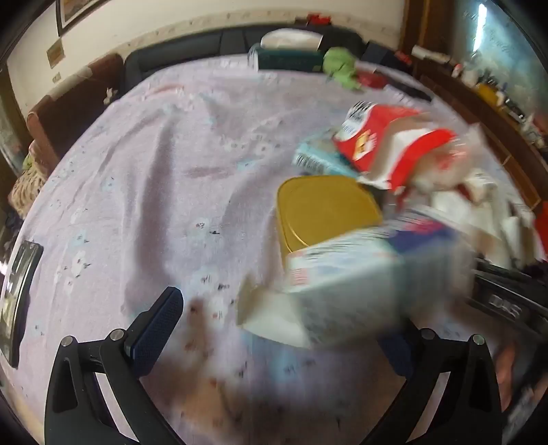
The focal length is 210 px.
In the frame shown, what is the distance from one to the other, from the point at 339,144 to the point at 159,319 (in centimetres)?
17.4

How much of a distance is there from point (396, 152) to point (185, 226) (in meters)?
0.151

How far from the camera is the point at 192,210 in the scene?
15.3 centimetres

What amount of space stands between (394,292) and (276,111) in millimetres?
260

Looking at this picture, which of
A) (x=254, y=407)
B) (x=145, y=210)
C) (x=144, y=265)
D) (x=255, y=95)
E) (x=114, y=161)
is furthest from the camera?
(x=255, y=95)

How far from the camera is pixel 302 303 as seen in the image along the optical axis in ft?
0.247

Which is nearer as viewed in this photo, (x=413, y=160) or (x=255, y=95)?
(x=413, y=160)

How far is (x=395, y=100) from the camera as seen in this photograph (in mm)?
317

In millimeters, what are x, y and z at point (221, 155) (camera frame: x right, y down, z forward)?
(-50, -71, 193)

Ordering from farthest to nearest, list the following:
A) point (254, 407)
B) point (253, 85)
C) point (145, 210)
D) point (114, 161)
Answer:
point (253, 85), point (114, 161), point (145, 210), point (254, 407)

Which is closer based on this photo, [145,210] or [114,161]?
[145,210]

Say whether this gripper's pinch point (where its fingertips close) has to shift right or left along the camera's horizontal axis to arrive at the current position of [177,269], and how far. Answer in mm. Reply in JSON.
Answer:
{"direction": "left", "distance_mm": 62}

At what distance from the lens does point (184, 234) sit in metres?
0.141

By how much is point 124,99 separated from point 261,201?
1.561 feet

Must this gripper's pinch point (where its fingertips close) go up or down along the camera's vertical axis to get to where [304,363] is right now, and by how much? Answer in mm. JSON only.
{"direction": "down", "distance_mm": 39}

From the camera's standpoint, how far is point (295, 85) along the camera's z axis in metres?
0.315

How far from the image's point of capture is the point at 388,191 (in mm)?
120

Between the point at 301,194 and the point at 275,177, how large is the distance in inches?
2.21

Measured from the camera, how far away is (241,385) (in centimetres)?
8.9

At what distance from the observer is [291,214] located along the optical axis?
0.382 ft

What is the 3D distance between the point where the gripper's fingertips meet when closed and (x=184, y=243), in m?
0.066

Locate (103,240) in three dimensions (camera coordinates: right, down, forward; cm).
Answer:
(-14.4, 1.1, 13.6)

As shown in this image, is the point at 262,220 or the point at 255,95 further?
the point at 255,95

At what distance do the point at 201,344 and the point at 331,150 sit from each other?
0.548ft

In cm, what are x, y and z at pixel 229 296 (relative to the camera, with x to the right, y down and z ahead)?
(-2.6, 4.1, 11.8)

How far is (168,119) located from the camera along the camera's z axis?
0.799 feet

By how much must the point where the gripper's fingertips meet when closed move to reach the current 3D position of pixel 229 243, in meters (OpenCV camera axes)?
(-0.028, -0.024, 0.007)
